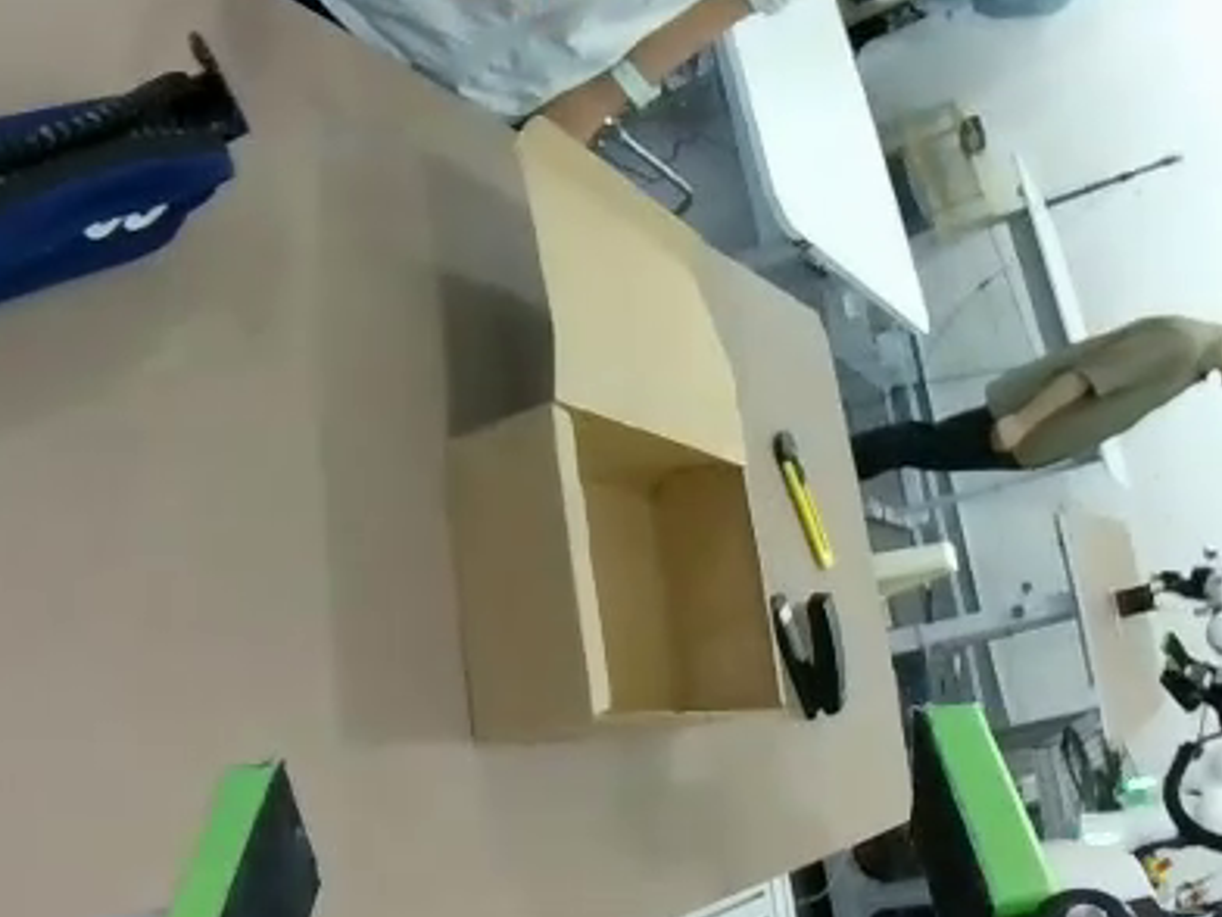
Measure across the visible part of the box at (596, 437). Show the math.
Real size ≈ 40.6 cm
Edge pixels: (561, 135), (630, 724)
Size in pixels = √((630 − 561)² + (724 − 135)²) = 593 px
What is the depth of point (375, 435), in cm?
63.1
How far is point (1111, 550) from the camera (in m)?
2.773
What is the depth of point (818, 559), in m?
1.103
